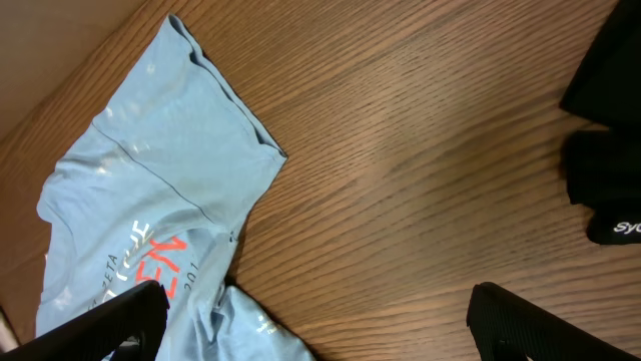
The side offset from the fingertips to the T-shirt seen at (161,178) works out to 17.9 centimeters to the left.
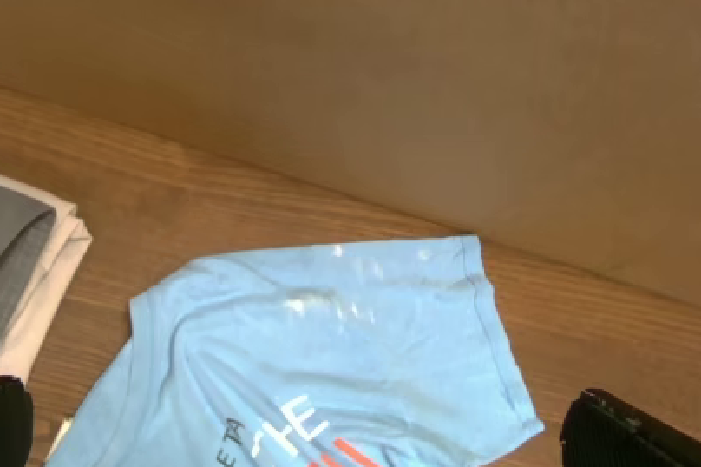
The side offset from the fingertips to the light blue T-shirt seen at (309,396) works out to 0.6 centimeters to the right.
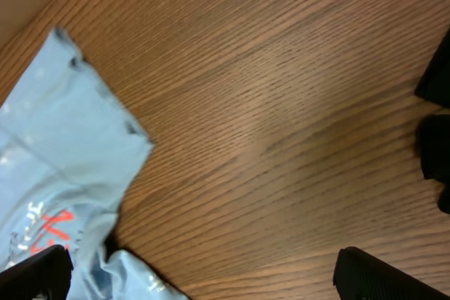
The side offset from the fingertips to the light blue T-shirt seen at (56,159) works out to 19.5 centimeters to the left.
